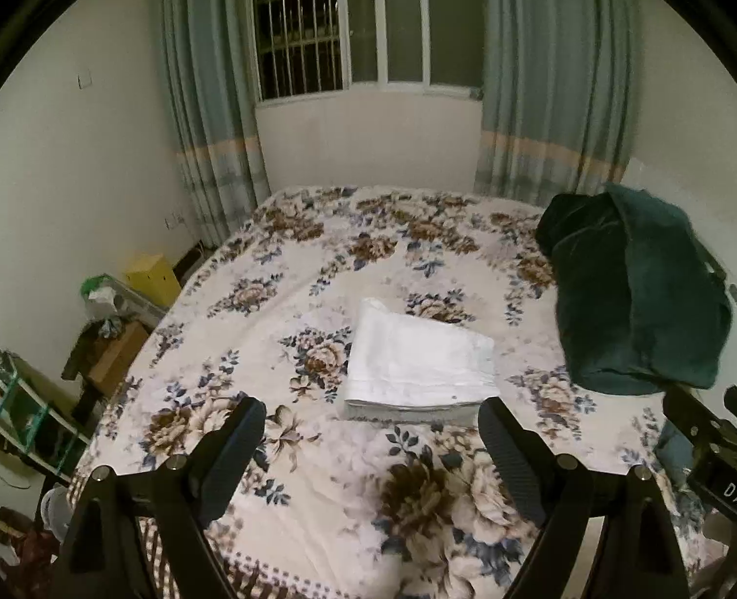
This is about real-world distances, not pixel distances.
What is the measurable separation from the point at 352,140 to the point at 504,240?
40.65 inches

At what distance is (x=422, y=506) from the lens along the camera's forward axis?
17.60 inches

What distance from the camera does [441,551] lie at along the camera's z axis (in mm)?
378

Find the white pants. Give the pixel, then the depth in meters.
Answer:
(419, 362), 0.570 meters

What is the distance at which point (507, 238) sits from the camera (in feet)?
3.525

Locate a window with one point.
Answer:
[367,38]

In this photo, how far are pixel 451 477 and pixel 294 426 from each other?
336 millimetres

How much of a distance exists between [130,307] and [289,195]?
103.2cm

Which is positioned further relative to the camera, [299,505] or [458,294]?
[458,294]

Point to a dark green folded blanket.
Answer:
[636,297]

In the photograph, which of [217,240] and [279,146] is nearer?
[279,146]

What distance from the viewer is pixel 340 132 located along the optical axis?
1520 mm

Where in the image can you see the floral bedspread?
(318, 497)

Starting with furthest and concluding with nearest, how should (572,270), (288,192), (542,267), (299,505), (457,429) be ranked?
(288,192)
(542,267)
(572,270)
(457,429)
(299,505)

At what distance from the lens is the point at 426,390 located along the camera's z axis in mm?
527

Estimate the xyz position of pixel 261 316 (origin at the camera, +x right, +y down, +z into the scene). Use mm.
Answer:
(-307, 47, 823)

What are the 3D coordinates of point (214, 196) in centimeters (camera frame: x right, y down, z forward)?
(-103.9, -71.3, 176.9)

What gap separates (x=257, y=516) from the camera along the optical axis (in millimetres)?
425

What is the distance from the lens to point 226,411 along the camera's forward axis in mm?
592

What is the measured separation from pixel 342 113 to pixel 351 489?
1704 mm

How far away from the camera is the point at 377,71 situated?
136.4 cm
